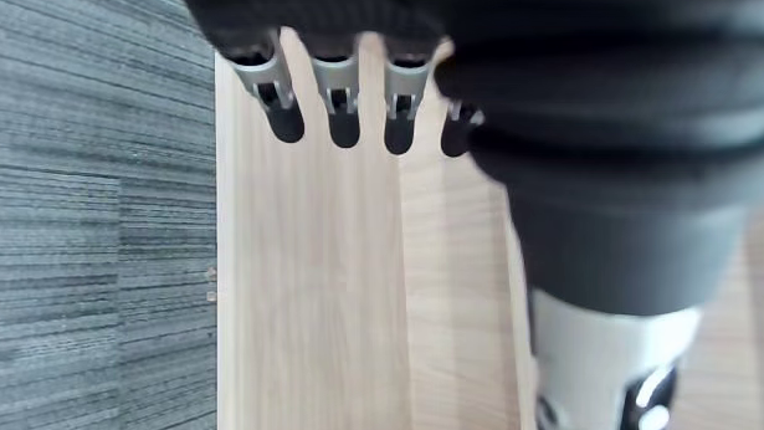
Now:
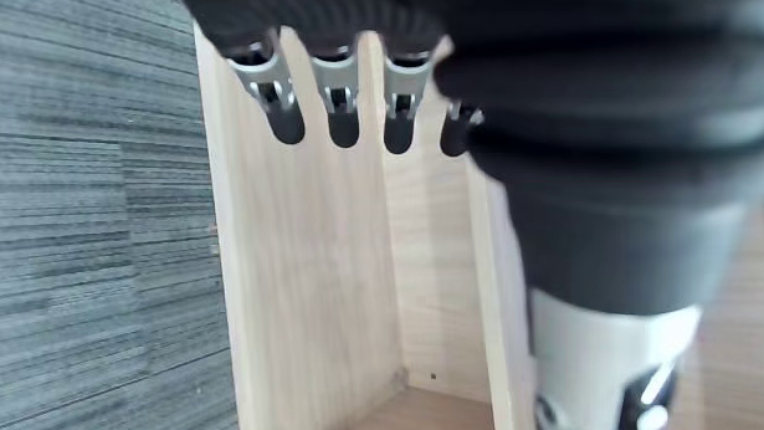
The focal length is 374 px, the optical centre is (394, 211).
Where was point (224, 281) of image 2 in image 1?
[217, 332]
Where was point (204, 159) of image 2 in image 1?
[211, 197]
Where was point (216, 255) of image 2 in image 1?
[213, 302]
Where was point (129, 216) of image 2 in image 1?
[120, 258]
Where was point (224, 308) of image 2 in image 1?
[214, 364]
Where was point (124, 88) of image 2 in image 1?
[133, 121]
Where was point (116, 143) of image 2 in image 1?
[116, 178]
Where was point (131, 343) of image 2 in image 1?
[103, 404]
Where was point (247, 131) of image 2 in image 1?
[259, 170]
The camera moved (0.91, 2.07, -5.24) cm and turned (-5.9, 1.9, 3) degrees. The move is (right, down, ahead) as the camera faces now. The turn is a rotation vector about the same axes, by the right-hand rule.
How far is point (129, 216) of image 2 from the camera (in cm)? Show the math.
Match in image 1: (120, 258)
Lens distortion: small
Without the rotation = (120, 258) rotated by (5.9, -1.9, -3) degrees = (105, 235)
Parallax in x = 105 - 129 = -24 px
Pixels from centre = 105 - 394 = -289 px
Depth = (focal length * move right - pixels from centre * move ahead) / parallax = (374 * 0.91 - (-289) * (-5.24)) / (-24) = (340.34 - 1514.36) / (-24) = -1174.02 / (-24) = 48.9 cm
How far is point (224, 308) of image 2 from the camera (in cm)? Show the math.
Match in image 1: (214, 364)
Lens distortion: small
Without the rotation = (214, 364) rotated by (5.9, -1.9, -3) degrees = (213, 332)
Parallax in y = 332 - 308 = 24 px
Pixels from centre = 332 - 211 = 121 px
Depth = (focal length * move down - pixels from centre * move ahead) / parallax = (374 * 2.07 - 121 * (-5.24)) / 24 = (774.18 - (-634.04)) / 24 = 1408.22 / 24 = 58.7 cm
